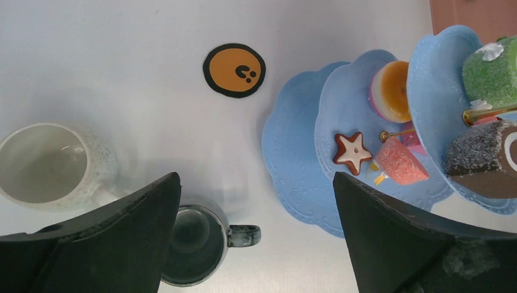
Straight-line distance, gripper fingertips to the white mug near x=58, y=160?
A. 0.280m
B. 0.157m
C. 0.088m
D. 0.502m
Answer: A. 0.280m
